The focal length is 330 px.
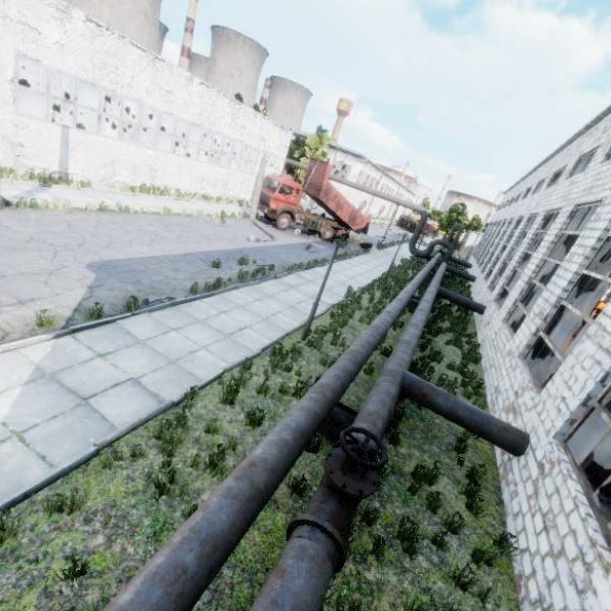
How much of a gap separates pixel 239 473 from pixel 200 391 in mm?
3244

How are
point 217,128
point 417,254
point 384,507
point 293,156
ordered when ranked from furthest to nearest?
point 293,156 > point 417,254 > point 217,128 > point 384,507

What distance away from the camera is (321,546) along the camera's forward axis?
350 centimetres

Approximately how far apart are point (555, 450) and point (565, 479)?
757 mm

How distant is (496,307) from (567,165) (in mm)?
8126

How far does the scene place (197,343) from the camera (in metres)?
8.51

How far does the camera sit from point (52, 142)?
1750cm

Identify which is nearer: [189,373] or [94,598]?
[94,598]

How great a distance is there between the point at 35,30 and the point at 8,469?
19780mm

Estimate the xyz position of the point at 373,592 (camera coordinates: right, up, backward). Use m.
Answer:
(0.94, -3.97, -4.45)

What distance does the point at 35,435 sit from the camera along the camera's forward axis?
4958 millimetres

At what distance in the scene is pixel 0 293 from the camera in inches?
304

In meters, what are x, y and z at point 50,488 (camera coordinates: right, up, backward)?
(-3.40, -2.44, -4.37)

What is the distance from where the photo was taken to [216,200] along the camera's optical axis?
2860 centimetres

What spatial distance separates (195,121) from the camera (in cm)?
2465

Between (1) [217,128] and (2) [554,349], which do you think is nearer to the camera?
(2) [554,349]

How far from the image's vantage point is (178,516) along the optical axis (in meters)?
4.55

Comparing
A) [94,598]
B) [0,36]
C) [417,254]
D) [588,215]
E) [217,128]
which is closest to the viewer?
[94,598]

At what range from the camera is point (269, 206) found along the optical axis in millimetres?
25036

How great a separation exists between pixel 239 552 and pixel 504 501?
5.68 metres

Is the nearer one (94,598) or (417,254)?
(94,598)

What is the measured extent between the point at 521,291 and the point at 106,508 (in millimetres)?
15362

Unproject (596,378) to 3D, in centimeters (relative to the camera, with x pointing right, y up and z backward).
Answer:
(530, -133, -588)
